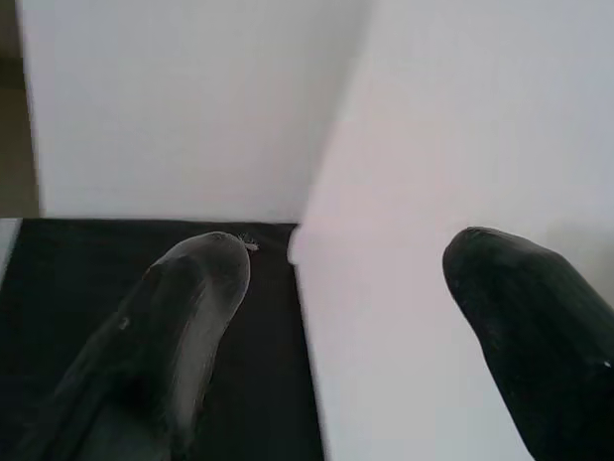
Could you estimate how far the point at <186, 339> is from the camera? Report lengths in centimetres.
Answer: 6.5 centimetres
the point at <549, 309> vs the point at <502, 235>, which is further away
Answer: the point at <502, 235>
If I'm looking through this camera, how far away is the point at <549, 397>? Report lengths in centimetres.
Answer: 6.5 centimetres
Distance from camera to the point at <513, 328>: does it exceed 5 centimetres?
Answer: yes
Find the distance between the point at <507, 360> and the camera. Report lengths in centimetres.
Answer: 7.3 centimetres
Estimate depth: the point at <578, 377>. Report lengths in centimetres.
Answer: 6.0 centimetres
